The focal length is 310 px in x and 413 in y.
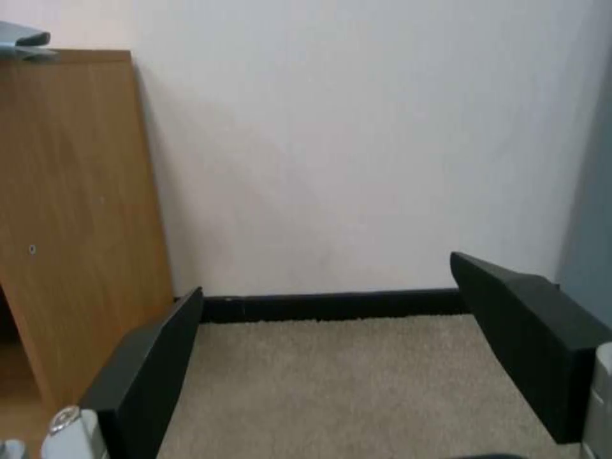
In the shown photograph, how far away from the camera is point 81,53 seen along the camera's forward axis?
427 mm

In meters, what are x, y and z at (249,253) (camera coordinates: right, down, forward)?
(-0.123, 0.034, 0.670)

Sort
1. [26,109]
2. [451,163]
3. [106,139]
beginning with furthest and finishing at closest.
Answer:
[451,163] > [106,139] > [26,109]

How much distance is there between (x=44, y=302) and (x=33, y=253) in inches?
1.84

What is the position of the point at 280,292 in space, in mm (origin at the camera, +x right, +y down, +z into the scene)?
(-58, 101, 698)

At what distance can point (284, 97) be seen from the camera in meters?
0.57

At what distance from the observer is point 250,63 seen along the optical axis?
1.819ft

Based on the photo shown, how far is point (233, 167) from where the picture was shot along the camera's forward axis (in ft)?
2.01

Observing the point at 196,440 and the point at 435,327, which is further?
the point at 435,327

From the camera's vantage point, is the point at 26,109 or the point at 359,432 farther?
the point at 359,432

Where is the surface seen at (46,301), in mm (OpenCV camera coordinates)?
(-312, 62, 368)

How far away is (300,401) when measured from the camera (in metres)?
0.56

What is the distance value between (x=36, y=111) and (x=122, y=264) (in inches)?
8.46

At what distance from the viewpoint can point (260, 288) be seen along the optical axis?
0.70 meters

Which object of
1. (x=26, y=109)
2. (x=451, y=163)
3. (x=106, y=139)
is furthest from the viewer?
(x=451, y=163)

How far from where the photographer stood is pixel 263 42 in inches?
21.42

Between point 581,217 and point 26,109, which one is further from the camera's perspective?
point 581,217

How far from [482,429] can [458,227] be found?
0.940ft

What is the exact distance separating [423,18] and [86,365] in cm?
66.4

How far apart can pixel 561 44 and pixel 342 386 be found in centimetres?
59.9

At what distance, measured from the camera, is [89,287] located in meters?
0.44

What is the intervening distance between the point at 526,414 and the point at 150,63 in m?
0.81

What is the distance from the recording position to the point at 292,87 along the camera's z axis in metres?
0.57
